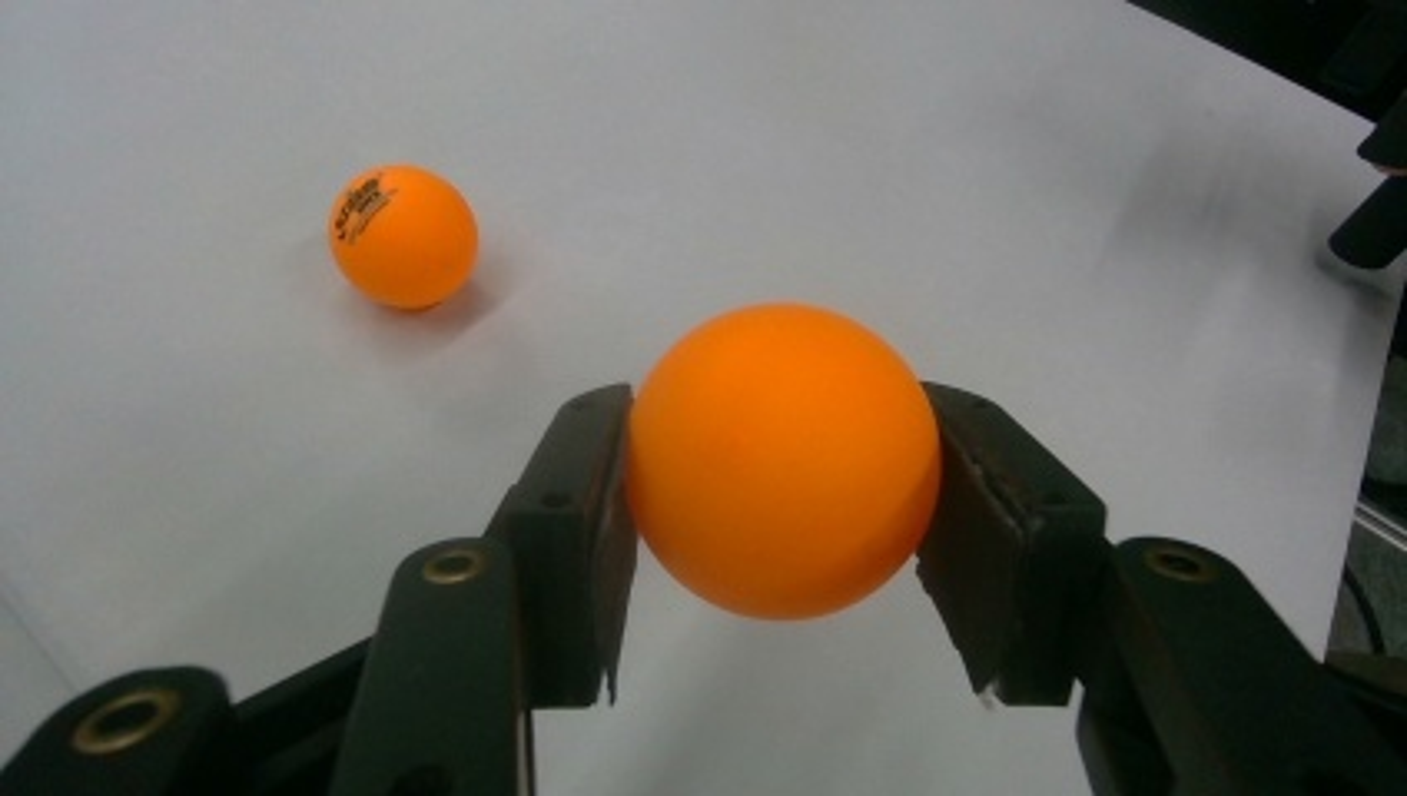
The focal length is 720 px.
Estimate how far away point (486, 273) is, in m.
0.233
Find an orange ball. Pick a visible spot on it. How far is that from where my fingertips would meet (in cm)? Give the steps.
Where the fingertips would meet: pixel (765, 446), depth ≈ 11.4 cm
Orange ball: pixel (403, 227), depth ≈ 19.2 cm
Ahead = object depth - fingertip depth = 19.2 - 11.4 = 7.8 cm
Right of the fingertips ≈ -9.0 cm
Down from the fingertips ≈ -5.3 cm
Distance = √(ahead² + right² + down²) = √(7.8² + (-9.0)² + (-5.3)²) = 13.0 cm
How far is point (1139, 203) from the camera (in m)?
0.319
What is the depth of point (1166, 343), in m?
0.272
